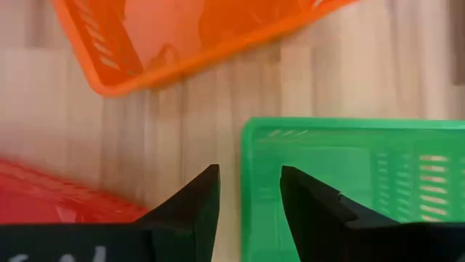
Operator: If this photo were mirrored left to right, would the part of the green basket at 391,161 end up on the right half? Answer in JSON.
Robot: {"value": "no"}
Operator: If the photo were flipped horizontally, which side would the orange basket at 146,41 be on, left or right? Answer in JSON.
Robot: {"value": "right"}
